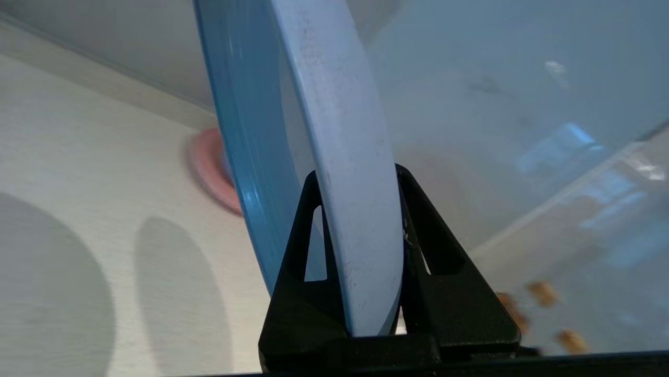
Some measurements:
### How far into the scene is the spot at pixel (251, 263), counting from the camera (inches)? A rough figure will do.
It's 20 in away.

